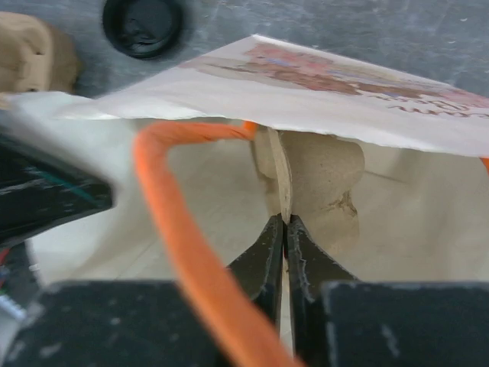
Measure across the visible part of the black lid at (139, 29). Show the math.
Real size ~ 9.4 cm
Opposite edges: (104, 29), (181, 29)
Size in pixels = 181 - 104 = 77 px
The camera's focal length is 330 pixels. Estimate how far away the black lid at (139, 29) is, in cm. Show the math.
Depth = focal length * real size / size in pixels = 330 * 9.4 / 77 = 40.3 cm
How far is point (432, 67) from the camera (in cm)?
36.8
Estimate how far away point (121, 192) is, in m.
0.174
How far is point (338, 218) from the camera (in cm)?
17.2
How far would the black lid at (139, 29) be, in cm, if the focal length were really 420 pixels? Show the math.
Depth = focal length * real size / size in pixels = 420 * 9.4 / 77 = 51.3 cm
